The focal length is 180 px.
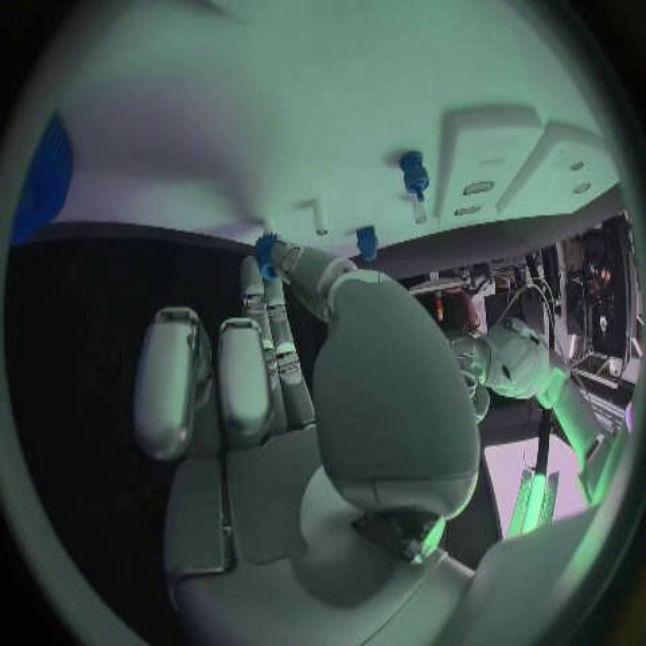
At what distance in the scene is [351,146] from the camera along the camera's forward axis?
6.9 cm

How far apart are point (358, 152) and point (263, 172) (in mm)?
48

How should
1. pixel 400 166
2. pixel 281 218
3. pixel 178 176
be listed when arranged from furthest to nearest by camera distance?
pixel 281 218, pixel 400 166, pixel 178 176

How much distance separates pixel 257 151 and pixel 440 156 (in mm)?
95

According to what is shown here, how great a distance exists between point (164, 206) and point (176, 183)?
1.8 centimetres

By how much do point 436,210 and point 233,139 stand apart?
0.524 ft

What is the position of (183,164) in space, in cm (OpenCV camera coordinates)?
(-5.8, -5.5, 5.5)

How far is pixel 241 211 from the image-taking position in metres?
0.103

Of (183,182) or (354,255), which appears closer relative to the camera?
(183,182)

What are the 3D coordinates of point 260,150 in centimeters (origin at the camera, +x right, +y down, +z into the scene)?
(-2.5, -6.0, 6.3)

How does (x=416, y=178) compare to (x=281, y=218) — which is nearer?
(x=416, y=178)

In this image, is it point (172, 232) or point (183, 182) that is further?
point (172, 232)

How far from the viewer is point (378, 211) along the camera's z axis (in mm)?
135

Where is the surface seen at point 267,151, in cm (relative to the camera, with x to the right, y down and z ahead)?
(-2.2, -6.0, 6.5)

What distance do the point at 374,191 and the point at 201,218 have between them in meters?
0.114

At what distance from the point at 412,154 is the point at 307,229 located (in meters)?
0.097

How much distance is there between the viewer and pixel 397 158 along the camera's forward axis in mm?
77

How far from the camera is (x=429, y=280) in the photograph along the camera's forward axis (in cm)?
131.7

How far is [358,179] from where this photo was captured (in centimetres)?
9.4

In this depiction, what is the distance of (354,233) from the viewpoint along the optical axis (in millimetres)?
175

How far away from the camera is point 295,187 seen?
94 millimetres

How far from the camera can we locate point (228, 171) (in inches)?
2.72

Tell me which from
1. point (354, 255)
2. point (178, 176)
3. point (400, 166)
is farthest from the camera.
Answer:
point (354, 255)
